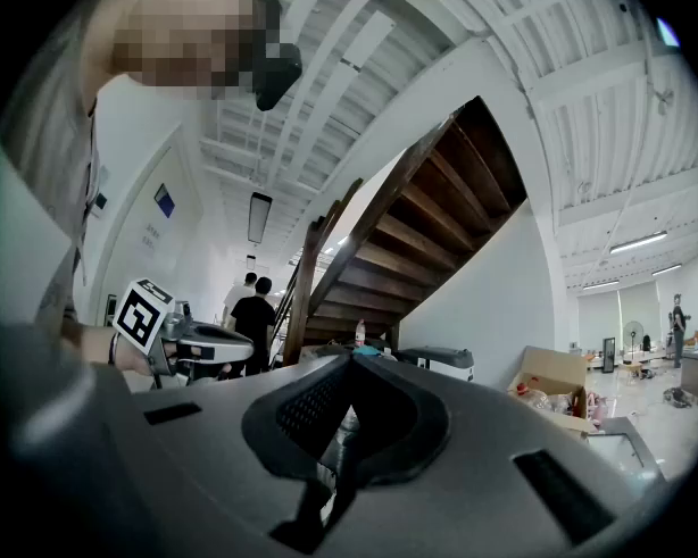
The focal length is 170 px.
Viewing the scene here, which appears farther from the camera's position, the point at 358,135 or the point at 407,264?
the point at 407,264

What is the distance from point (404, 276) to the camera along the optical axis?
5.571 ft

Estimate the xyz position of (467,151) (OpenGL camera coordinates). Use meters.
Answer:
(0.776, 0.830, -0.818)

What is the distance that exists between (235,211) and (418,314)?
2962 mm

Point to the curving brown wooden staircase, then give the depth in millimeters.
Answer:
[409, 235], 1288 millimeters

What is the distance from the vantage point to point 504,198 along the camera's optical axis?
1092 millimetres

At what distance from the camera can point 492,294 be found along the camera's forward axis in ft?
4.433

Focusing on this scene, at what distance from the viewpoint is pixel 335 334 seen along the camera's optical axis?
85.42 inches

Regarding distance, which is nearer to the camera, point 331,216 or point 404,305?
point 331,216

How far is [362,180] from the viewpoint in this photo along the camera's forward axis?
1.234 metres

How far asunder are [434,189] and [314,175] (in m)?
1.148

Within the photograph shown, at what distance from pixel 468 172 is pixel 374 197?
2.453 feet

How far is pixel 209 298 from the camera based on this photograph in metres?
2.790

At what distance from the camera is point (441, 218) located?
119.7 centimetres

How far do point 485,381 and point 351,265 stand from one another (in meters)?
1.681

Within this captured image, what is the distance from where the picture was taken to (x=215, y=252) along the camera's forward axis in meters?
2.525

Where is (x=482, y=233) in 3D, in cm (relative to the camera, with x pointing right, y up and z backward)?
(135.1, 45.1, -143.5)

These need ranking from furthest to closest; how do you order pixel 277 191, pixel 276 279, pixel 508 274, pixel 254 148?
pixel 276 279
pixel 277 191
pixel 508 274
pixel 254 148
